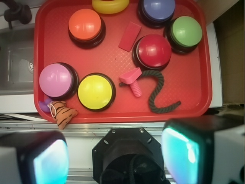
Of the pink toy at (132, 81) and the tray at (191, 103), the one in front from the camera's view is the pink toy.
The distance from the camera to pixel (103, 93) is 25.8cm.
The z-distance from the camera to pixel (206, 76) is 28.8cm.
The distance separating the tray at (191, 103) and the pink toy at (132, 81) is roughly 16.1cm.
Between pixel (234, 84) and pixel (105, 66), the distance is 31.2cm.
